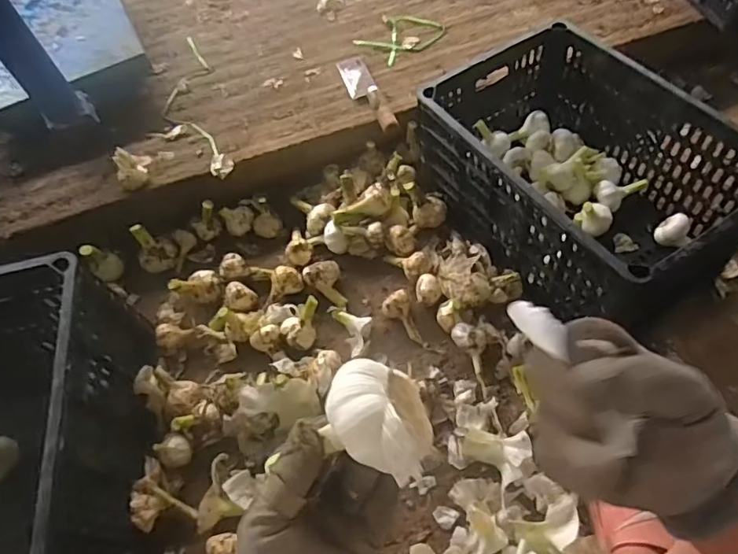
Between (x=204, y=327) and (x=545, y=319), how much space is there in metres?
0.709

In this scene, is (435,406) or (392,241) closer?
(435,406)

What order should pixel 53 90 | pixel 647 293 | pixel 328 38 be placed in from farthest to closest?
pixel 328 38, pixel 53 90, pixel 647 293

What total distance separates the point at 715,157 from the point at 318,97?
677 millimetres

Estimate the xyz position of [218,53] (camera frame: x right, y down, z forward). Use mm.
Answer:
(-317, -470, 1134)

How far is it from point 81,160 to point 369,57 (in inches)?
23.49

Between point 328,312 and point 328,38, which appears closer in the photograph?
point 328,312

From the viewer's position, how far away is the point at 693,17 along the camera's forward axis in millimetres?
979

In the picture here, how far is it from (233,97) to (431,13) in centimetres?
46.2

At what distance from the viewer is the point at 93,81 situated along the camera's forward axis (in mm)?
1039

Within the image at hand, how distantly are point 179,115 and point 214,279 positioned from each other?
0.363 m

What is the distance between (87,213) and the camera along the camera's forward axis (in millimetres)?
977

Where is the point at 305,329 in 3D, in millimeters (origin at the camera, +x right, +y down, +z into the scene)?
(-97, 81, 820)

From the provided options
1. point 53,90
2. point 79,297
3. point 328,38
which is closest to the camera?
point 79,297

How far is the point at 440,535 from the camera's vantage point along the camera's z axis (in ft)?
2.238

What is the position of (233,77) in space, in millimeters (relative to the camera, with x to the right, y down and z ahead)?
(-271, -401, 1080)

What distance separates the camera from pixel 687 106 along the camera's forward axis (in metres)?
0.729

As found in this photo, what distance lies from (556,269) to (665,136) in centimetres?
28.1

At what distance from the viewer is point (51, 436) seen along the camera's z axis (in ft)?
1.892

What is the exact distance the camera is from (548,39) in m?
0.880

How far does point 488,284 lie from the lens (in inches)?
31.88

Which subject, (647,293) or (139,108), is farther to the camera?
(139,108)

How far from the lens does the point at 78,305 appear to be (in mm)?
705
